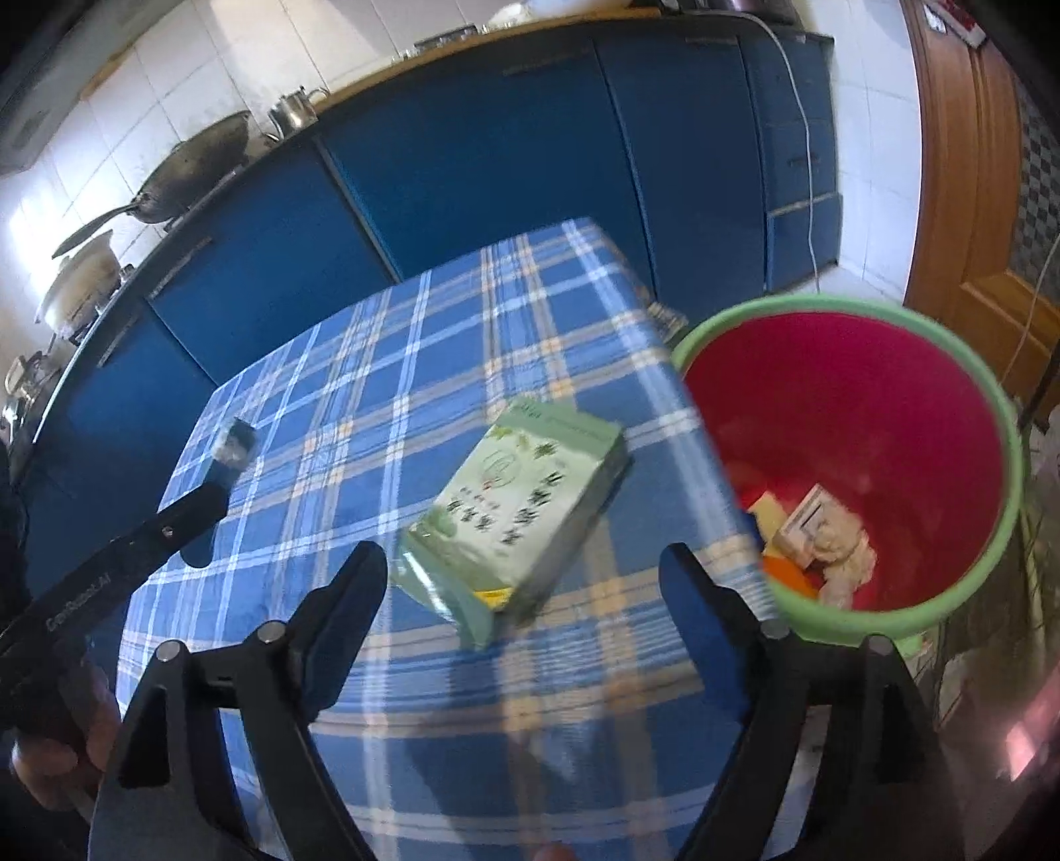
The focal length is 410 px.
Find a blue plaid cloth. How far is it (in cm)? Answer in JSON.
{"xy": [580, 730], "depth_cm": 11.3}
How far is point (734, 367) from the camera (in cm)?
27.3
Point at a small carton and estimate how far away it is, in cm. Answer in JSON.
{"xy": [487, 551], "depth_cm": 14.5}
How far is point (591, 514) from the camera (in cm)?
15.9
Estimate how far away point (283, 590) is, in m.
0.201
